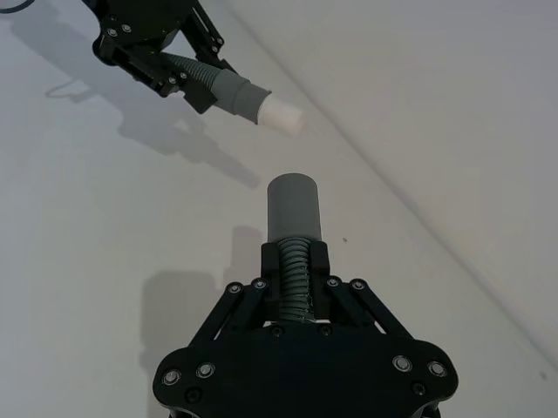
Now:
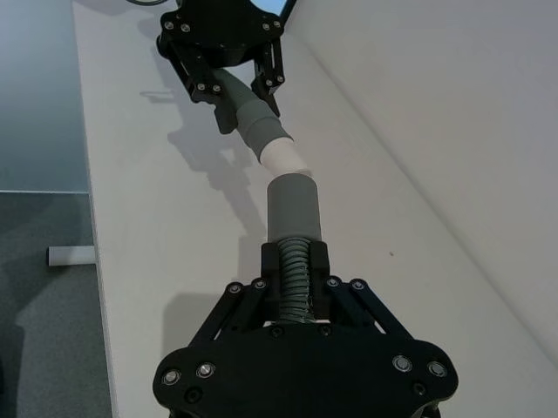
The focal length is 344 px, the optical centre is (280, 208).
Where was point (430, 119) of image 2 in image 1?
[367, 77]
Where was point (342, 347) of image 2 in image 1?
on the gripper
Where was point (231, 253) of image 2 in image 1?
[146, 271]
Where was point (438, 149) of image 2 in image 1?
[378, 109]
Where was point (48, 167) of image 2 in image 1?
out of view
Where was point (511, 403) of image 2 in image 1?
[478, 377]
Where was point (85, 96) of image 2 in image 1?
out of view
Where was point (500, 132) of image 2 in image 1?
[441, 84]
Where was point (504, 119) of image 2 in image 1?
[443, 69]
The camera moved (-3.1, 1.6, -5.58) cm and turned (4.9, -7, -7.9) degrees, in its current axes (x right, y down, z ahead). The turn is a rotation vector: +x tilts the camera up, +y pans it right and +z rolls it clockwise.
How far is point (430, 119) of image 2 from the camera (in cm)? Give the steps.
Match in image 1: (367, 77)
Lens distortion: small
Without the rotation = (367, 77) rotated by (-4.9, 7, 7.9) degrees = (426, 121)
Parallax in x = 426 - 430 = -4 px, too small to triangulate
Depth ≈ 54.0 cm
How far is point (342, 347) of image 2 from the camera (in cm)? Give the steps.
Match in image 1: it moves with the camera, so can't triangulate
Depth ≈ 10.9 cm
